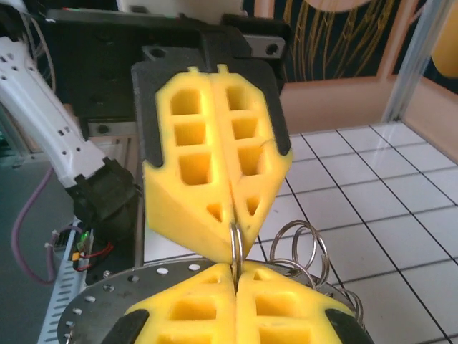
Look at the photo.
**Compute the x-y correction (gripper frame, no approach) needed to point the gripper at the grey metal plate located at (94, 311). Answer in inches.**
Move 2.5in to the left and 1.7in down.

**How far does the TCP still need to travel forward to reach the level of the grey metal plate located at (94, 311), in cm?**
2.0cm.

